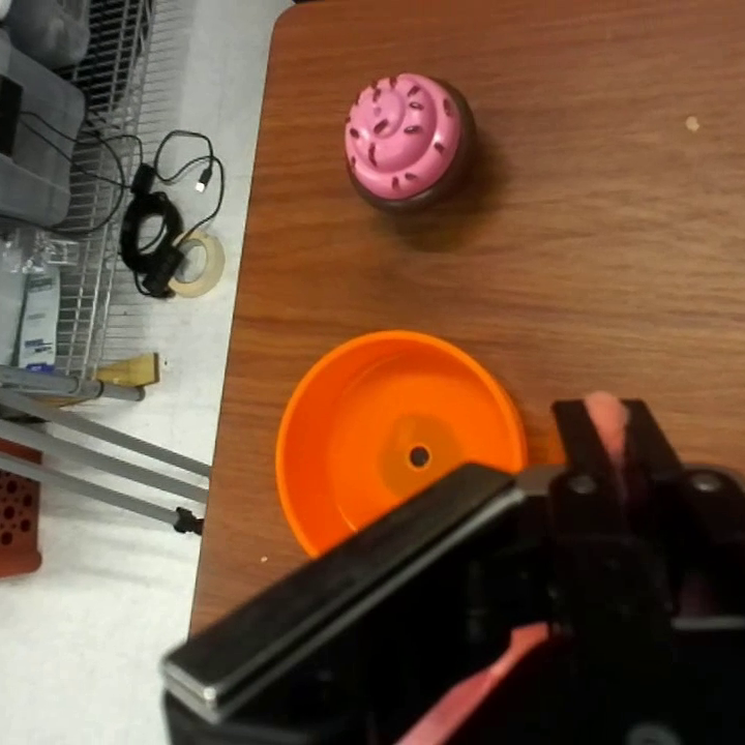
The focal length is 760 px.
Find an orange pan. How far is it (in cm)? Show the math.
Pixel: (376, 414)
Edges: (275, 472), (496, 379)
Apparent span = √((496 − 275)² + (472 − 379)²) = 240 px
True span ≈ 8.5 cm
Distance = focal length × true span ÷ apparent span = 760 × 8.5 ÷ 240 = 26.9 cm
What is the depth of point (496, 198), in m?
0.289
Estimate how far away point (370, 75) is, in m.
0.320
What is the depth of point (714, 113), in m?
0.262
